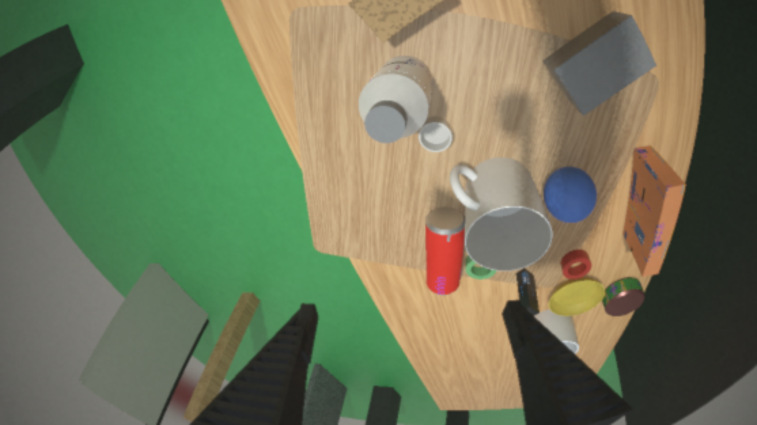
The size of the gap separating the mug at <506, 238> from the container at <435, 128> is 2.1 centimetres.
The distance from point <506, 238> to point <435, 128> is 15.9 centimetres.
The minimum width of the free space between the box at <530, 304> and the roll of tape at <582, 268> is 4.8 centimetres.
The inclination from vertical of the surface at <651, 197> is 0 deg.
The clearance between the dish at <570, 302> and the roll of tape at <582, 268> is 1.0 centimetres.
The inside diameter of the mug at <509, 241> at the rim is 9.0 centimetres.
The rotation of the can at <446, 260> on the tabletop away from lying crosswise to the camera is 83 deg.
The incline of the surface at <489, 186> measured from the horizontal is 88 deg.
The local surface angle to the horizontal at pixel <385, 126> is 0 deg.
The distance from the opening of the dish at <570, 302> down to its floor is 1.6 centimetres.
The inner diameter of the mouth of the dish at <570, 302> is 10.4 centimetres.
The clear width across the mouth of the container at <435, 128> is 3.3 centimetres.
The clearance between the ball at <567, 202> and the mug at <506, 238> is 0.6 centimetres.
